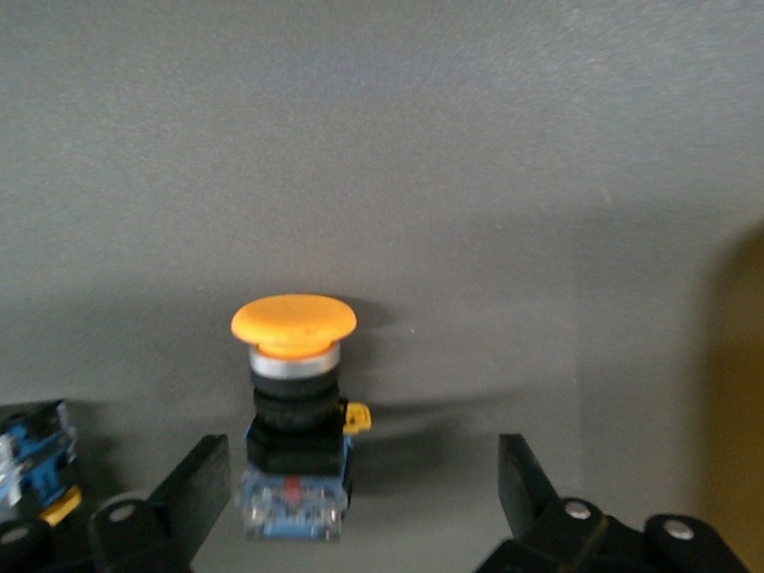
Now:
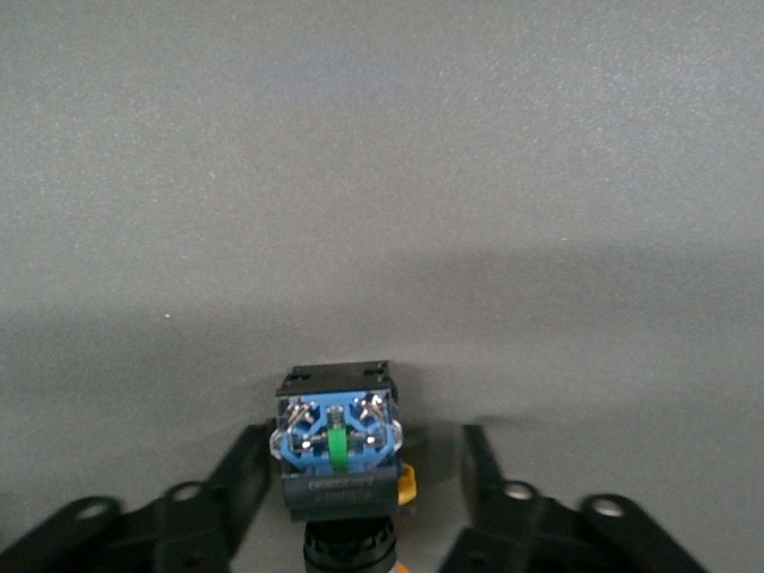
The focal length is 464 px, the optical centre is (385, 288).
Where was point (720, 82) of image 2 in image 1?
[322, 136]
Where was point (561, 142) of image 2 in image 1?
[180, 199]
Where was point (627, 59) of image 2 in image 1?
[229, 119]
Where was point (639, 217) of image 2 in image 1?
[264, 264]
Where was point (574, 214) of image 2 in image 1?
[203, 264]
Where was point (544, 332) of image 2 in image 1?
[194, 370]
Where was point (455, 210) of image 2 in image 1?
[93, 265]
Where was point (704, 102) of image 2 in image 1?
[310, 154]
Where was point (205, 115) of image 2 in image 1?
out of view
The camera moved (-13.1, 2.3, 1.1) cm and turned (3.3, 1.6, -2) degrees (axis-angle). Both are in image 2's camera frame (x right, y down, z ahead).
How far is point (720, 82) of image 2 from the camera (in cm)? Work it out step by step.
Match in image 1: (322, 136)
Lens distortion: small
Corrected for the turn = (322, 136) rotated by (-3.3, -1.6, 2) degrees = (315, 162)
Parallax in x = 315 - 720 = -405 px
Pixels from centre = 315 - 385 = -70 px
Depth = (focal length * move right - pixels from centre * move ahead) / parallax = (464 * (-13.1) - (-70) * 1.1) / (-405) = (-6078.4 - (-77)) / (-405) = -6001.4 / (-405) = 14.8 cm
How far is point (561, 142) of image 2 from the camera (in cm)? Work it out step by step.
Match in image 1: (180, 199)
Lens distortion: small
Corrected for the turn = (180, 199) rotated by (-3.3, -1.6, 2) degrees = (169, 218)
Parallax in x = 169 - 561 = -392 px
Pixels from centre = 169 - 385 = -216 px
Depth = (focal length * move right - pixels from centre * move ahead) / parallax = (464 * (-13.1) - (-216) * 1.1) / (-392) = (-6078.4 - (-237.6)) / (-392) = -5840.8 / (-392) = 14.9 cm
